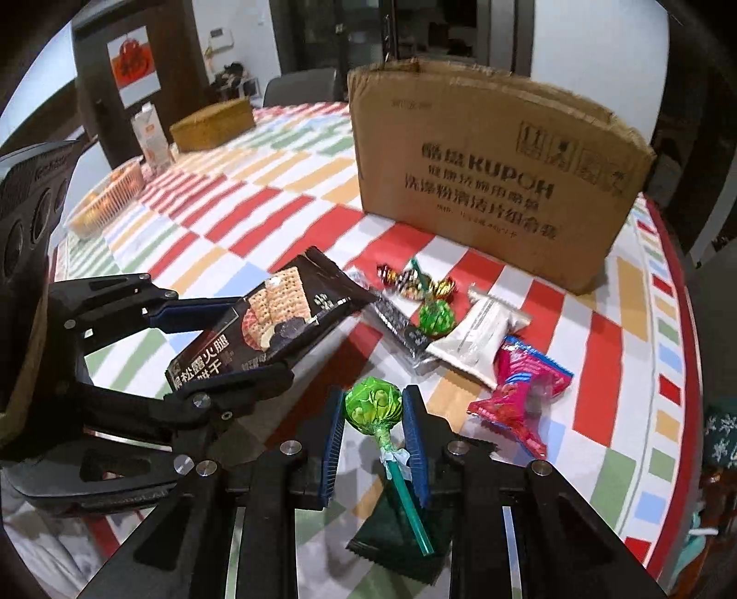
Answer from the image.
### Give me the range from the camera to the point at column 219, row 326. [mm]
136 millimetres

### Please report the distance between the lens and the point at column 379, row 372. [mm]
185 millimetres

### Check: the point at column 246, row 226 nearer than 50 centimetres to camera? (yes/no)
yes

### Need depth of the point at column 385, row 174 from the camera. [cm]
23.0 centimetres

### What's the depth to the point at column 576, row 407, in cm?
15.5 centimetres

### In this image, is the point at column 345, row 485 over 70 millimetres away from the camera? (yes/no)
yes

